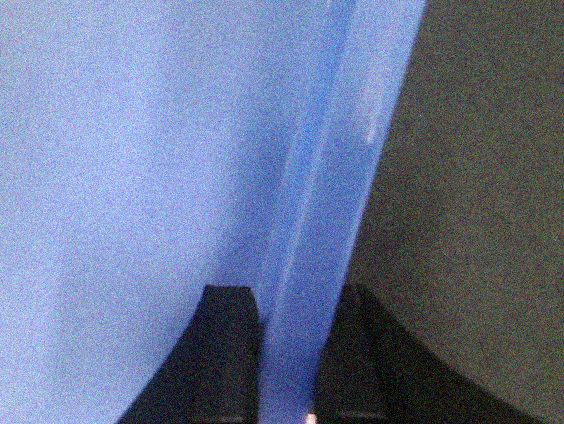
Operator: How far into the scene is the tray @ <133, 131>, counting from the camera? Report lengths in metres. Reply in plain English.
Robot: I'd say 0.140 metres.
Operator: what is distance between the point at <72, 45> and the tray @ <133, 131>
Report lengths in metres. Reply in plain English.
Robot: About 0.032 metres apart.
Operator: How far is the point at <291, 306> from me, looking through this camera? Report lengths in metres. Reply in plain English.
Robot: The depth is 0.092 metres.
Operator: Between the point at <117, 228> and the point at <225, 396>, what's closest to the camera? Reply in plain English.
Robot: It looks like the point at <225, 396> is nearer.
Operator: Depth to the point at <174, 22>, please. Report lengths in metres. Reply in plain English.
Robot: 0.139 metres from the camera.
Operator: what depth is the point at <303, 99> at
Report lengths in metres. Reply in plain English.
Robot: Close to 0.146 metres.
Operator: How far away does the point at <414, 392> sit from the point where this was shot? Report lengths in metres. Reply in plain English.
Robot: Looks like 0.067 metres.
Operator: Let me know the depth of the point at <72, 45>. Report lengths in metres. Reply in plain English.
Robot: About 0.137 metres.
